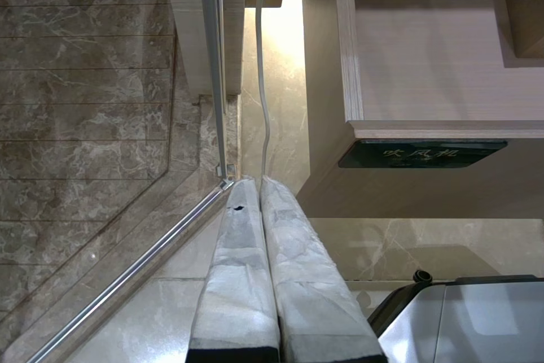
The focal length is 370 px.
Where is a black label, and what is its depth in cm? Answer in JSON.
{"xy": [420, 153], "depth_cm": 25.3}
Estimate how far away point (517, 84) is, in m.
0.45
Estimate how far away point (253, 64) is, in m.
0.73
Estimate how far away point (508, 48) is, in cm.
45.7
